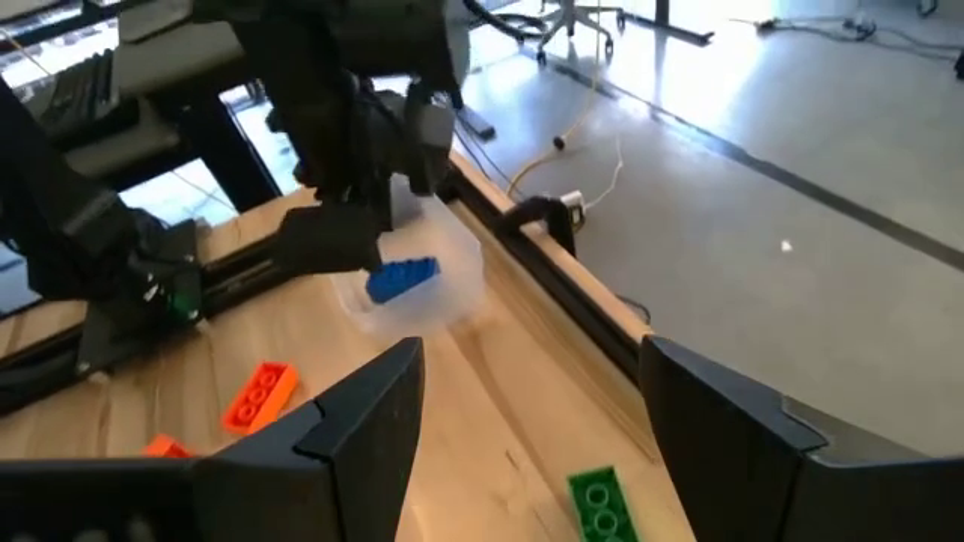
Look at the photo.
If the image were rotated 180 degrees, which side of the green block @ (594, 490) would the red-orange block @ (259, 404) be on, left or right?
Answer: right
If the green block @ (594, 490) stays put and the red-orange block @ (259, 404) is nudged so they touch, which way is the red-orange block @ (259, 404) nudged, right or left, as the camera sees it?
Answer: right
